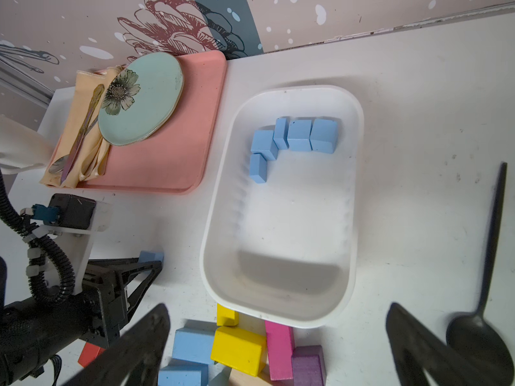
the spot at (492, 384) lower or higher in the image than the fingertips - Lower
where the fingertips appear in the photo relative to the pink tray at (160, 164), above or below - Below
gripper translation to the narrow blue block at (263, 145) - 0.9 inches left, 0.3 inches up, 9.0 inches forward
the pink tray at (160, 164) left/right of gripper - Left
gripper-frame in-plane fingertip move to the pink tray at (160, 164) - 8.2 inches left, 1.7 inches down
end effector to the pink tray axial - 11.6 inches
